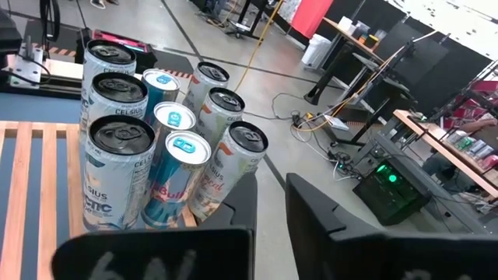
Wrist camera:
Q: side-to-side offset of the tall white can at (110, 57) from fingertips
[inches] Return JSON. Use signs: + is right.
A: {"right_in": -7.0}
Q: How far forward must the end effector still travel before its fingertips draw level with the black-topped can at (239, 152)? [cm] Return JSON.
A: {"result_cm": 17.3}
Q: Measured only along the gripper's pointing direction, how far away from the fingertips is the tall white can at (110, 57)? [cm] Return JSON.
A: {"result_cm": 20.9}
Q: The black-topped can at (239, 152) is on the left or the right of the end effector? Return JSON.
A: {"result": "left"}
